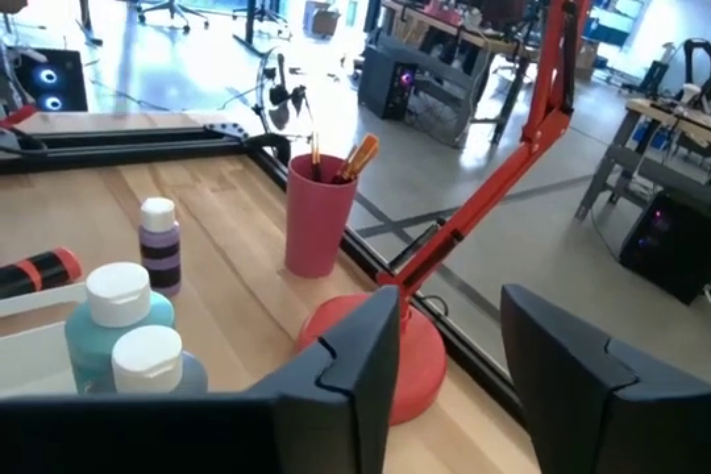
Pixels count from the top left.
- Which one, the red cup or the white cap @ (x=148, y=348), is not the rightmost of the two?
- The white cap
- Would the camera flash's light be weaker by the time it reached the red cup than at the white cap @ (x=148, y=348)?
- Yes
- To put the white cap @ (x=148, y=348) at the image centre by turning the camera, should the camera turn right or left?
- Left
